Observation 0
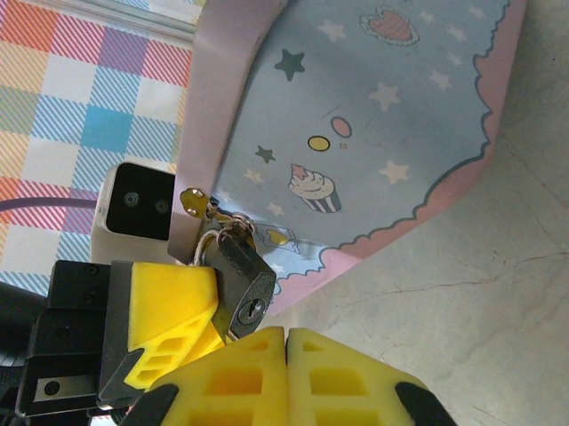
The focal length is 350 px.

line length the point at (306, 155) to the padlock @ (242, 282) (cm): 4.8
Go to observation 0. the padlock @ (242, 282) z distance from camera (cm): 11.9
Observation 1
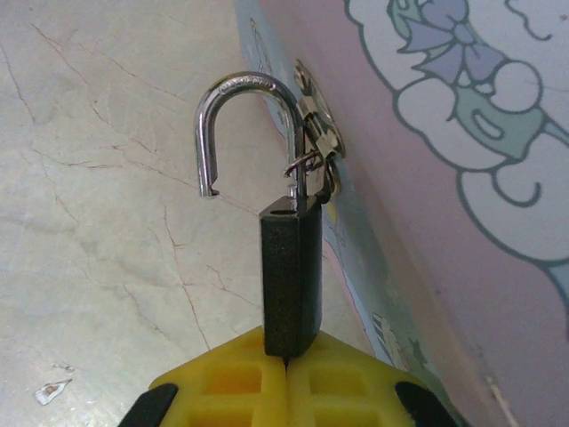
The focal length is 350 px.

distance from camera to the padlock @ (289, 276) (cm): 7.1
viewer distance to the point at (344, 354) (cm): 7.5
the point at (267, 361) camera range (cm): 7.2
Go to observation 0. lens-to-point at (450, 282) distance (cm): 15.8
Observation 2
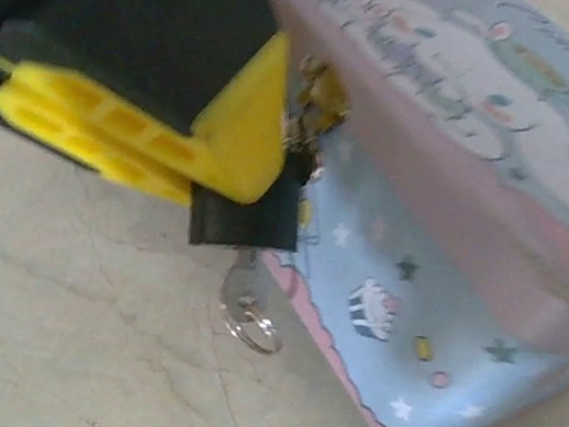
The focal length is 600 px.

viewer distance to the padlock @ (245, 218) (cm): 15.2
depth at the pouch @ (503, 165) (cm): 14.5
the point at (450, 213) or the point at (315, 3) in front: point at (450, 213)
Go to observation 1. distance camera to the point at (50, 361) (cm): 11.5
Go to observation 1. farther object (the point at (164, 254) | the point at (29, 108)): point at (29, 108)
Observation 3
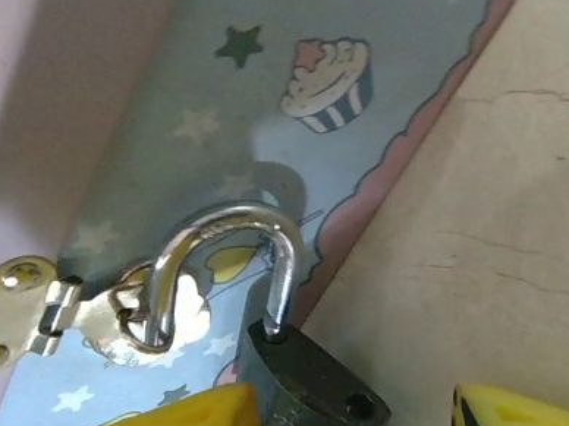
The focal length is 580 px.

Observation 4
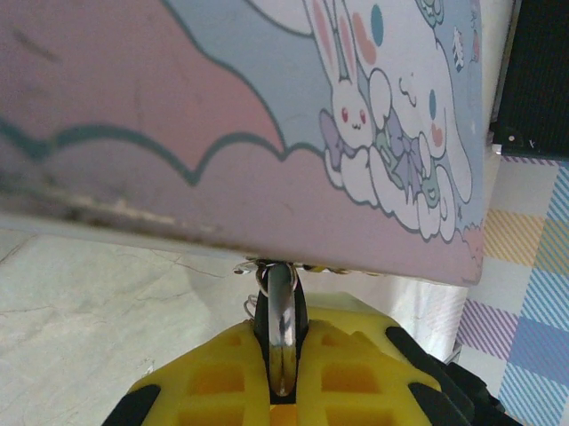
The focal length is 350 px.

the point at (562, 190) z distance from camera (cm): 57.2
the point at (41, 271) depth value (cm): 11.5
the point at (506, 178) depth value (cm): 62.5
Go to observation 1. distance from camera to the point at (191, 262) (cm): 12.4
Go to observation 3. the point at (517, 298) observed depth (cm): 9.5
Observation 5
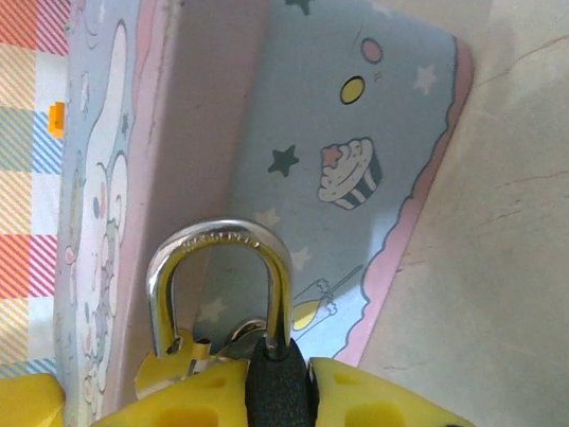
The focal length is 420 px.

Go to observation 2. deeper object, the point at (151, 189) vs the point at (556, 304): point at (151, 189)
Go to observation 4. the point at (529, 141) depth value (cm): 44.5
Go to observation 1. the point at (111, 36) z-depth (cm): 15.9
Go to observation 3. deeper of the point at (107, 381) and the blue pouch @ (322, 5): point at (107, 381)
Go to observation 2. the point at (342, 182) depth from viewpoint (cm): 17.1
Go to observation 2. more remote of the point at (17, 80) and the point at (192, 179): point at (192, 179)
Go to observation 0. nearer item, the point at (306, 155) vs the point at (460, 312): point at (306, 155)
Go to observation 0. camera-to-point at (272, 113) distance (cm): 9.5
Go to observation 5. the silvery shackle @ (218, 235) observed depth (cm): 7.3
